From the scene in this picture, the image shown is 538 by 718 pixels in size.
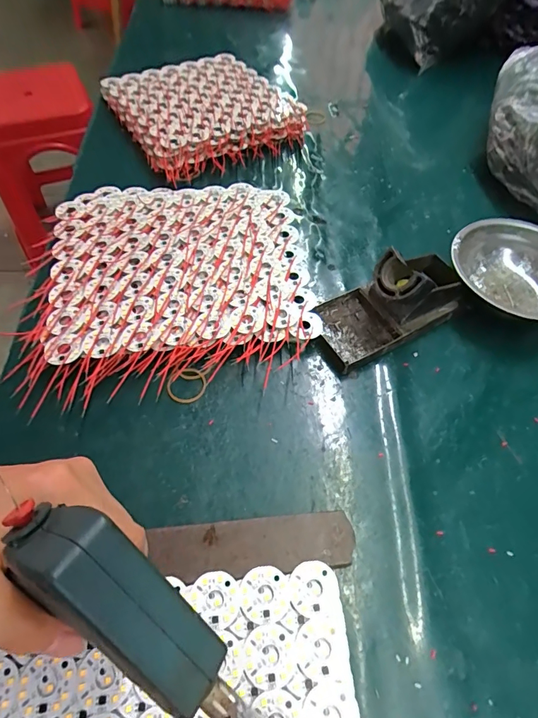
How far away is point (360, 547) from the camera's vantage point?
0.28 m

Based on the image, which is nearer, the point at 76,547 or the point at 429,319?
the point at 76,547

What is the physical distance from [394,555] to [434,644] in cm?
5.3

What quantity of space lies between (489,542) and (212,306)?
285mm

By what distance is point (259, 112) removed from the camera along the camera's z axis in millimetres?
536

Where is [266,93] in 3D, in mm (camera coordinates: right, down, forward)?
(-3, -373, 572)

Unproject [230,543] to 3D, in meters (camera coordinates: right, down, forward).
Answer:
(-0.026, 0.122, 0.267)

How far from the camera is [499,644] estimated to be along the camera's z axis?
0.26 meters

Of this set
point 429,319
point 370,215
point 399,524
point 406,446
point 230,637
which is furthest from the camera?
point 370,215

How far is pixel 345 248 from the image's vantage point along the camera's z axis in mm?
444

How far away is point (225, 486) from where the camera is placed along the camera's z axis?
303mm

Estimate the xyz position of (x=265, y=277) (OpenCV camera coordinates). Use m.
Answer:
(-0.003, -0.079, 0.391)

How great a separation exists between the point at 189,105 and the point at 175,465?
482 mm

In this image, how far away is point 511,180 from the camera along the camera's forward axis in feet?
1.59

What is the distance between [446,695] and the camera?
0.24 m

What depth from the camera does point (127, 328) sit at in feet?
1.15

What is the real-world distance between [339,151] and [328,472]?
422 mm

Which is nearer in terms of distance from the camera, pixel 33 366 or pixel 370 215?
pixel 33 366

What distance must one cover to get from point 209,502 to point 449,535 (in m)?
0.17

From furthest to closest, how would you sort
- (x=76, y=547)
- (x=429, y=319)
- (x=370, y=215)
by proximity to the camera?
(x=370, y=215) → (x=429, y=319) → (x=76, y=547)

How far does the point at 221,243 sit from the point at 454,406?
0.880 feet

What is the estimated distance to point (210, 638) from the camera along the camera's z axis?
16.0 centimetres

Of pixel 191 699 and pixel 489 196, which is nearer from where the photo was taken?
pixel 191 699
